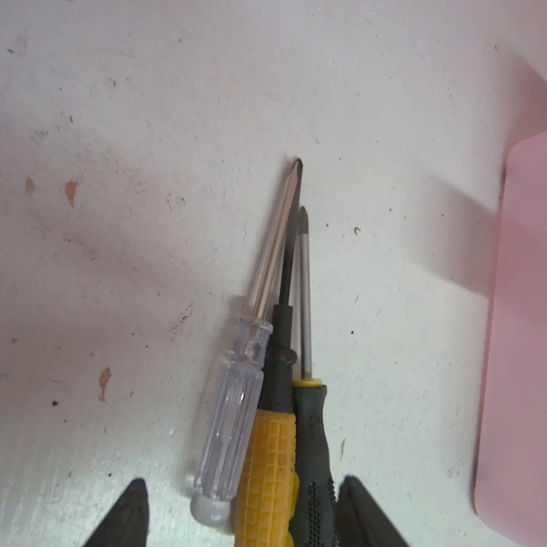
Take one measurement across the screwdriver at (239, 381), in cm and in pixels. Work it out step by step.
True size ≈ 14.8 cm
Edges: (205, 525), (293, 163)
Apparent size = √((293 − 205)² + (525 − 163)²) = 373 px
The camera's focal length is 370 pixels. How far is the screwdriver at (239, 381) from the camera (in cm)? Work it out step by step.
Depth = focal length × true size / apparent size = 370 × 14.8 / 373 = 14.7 cm
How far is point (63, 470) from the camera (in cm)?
12.5
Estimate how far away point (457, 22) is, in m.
0.241
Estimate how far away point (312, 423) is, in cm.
15.7
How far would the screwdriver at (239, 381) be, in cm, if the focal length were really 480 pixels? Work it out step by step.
Depth = focal length × true size / apparent size = 480 × 14.8 / 373 = 19.0 cm
